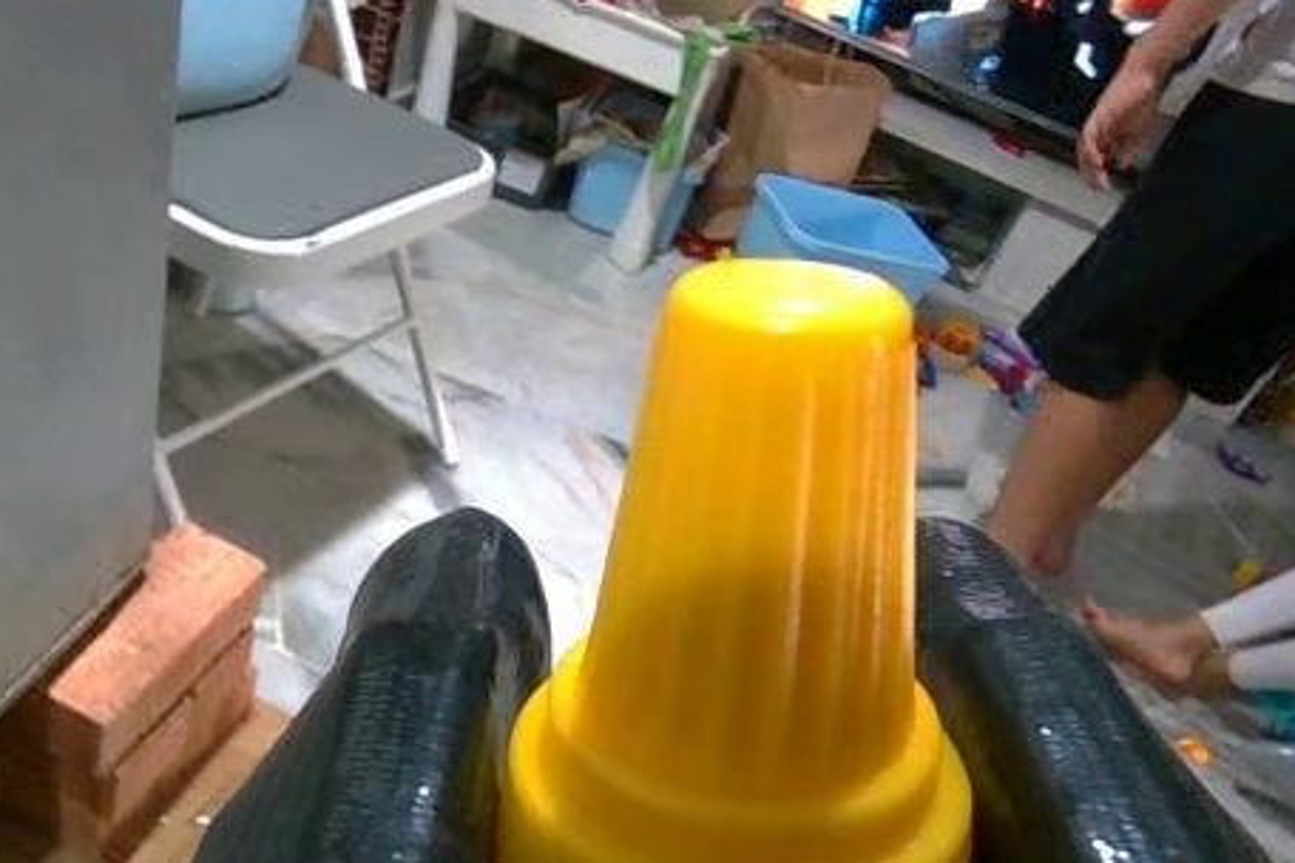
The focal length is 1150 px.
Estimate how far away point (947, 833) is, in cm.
6.7
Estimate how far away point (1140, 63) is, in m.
1.122
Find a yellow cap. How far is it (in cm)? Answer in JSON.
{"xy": [736, 662], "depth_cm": 6.2}
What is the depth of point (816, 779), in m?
0.062
